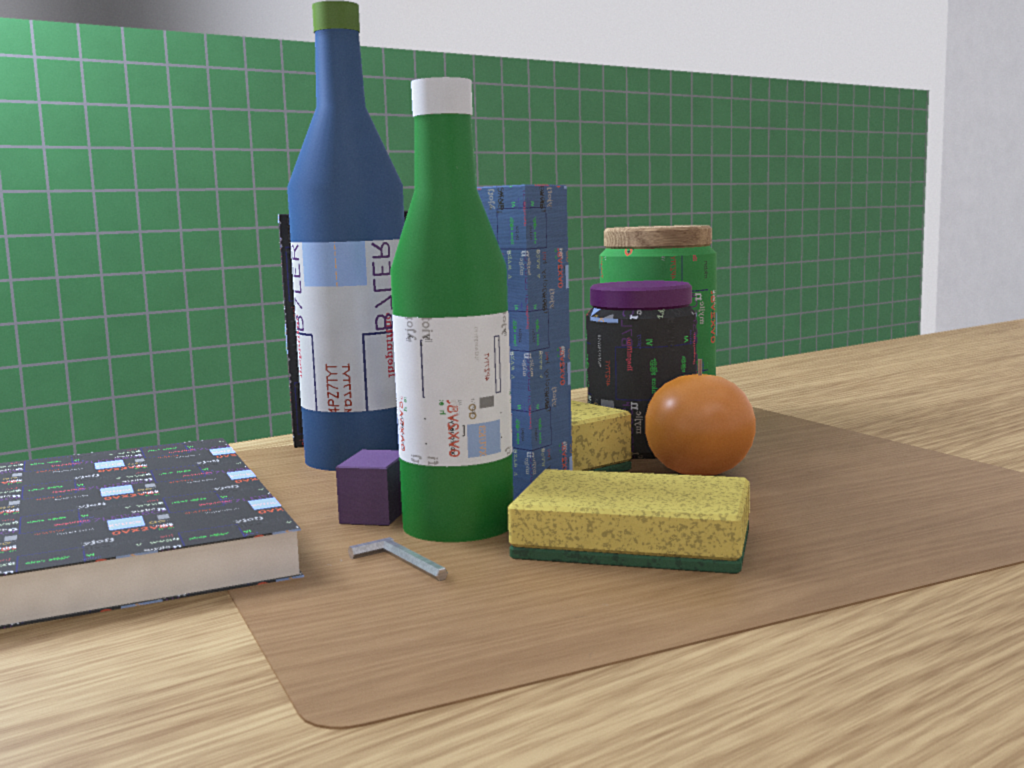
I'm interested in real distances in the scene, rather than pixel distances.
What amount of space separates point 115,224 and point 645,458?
653mm

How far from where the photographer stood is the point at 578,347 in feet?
4.681

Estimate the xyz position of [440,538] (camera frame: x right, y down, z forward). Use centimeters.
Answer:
(-3.7, 7.9, 52.0)

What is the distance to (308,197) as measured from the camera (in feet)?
2.125

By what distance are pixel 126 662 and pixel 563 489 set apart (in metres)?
0.218

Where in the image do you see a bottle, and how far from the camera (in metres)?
(344, 256), 0.649 metres

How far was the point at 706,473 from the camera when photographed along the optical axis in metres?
0.620

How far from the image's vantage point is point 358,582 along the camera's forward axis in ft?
1.531

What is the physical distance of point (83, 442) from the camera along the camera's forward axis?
41.50 inches

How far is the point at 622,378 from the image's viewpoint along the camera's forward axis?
2.200 ft

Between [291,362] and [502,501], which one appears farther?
[291,362]

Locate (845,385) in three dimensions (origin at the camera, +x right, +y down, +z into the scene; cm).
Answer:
(30.8, 0.1, 94.2)

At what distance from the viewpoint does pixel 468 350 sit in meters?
0.505

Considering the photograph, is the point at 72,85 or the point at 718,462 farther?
the point at 72,85

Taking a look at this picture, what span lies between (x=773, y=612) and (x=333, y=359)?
347 mm

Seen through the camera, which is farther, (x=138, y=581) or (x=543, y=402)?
(x=543, y=402)

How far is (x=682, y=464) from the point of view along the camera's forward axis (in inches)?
24.23

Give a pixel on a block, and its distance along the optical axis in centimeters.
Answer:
[369,488], 54.8 centimeters

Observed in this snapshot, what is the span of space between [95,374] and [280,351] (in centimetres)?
20.3
